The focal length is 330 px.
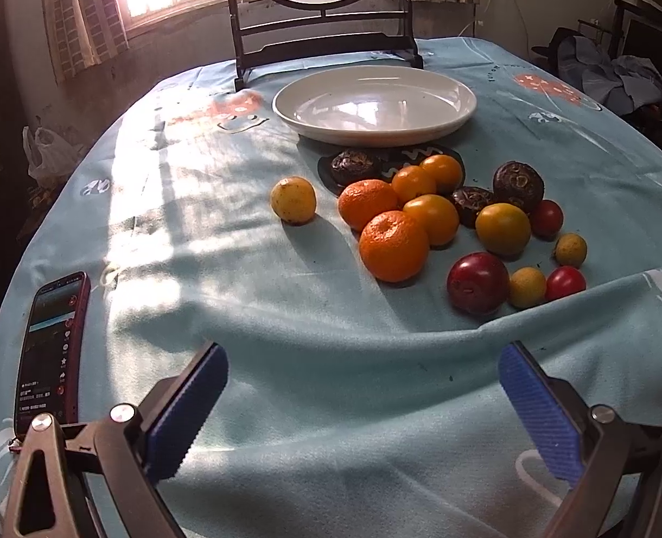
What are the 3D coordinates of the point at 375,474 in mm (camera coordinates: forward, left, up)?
(124, -17, -89)

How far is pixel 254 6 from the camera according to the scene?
91.0 cm

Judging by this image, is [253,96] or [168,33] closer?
[253,96]

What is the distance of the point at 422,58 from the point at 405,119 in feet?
1.108

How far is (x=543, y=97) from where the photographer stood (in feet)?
1.347

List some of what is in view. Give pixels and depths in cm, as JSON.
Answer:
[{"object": "soft blue cloth", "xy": [307, 392], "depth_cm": 17.7}, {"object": "glossy white plate", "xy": [373, 106], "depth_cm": 40.7}, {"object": "fruits", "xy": [435, 225], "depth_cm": 22.4}]

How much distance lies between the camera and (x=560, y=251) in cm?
20.4

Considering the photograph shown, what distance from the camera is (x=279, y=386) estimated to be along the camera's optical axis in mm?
181

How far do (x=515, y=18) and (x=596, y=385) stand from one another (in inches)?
60.96

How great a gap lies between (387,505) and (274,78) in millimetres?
624

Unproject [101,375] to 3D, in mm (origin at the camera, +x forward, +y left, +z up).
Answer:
(191, 168, -79)

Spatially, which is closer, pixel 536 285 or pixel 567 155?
pixel 536 285

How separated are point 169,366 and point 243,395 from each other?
5.9cm

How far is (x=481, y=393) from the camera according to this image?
14.5 centimetres

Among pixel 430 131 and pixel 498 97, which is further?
pixel 498 97

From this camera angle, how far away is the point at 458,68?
20.36 inches

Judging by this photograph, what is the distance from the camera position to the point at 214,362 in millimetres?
105

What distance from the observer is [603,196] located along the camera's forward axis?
0.254 meters
